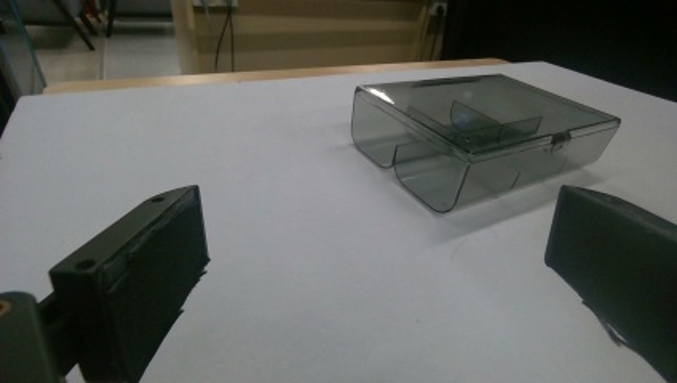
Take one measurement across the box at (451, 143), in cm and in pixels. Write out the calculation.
Physical size ≈ 20.7 cm
Edges: (363, 151), (616, 131)
Size in the image = sqrt((616 - 363)^2 + (151 - 131)^2) = 254 px
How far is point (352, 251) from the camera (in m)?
0.20
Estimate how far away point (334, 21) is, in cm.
162.6
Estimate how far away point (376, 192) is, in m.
0.25
